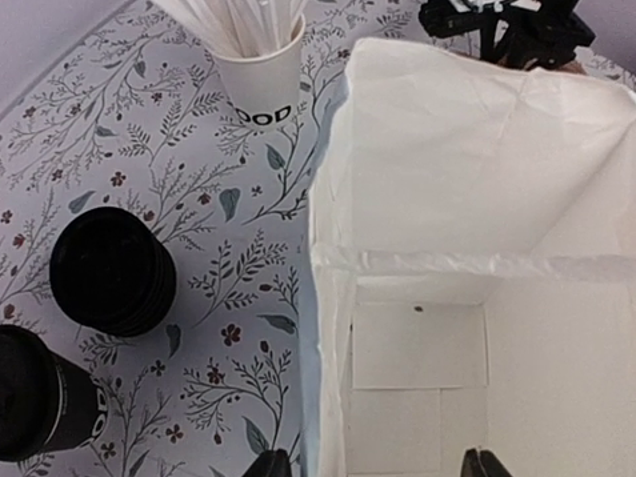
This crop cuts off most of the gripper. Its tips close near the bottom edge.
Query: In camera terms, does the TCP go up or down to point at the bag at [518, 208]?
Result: up
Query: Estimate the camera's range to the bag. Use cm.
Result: 20.1
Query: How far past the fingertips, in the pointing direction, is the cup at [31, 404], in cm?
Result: 7.8
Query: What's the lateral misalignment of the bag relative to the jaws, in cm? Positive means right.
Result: 6.4
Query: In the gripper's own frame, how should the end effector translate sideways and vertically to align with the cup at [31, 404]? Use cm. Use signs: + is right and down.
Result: -20.2, 8.6
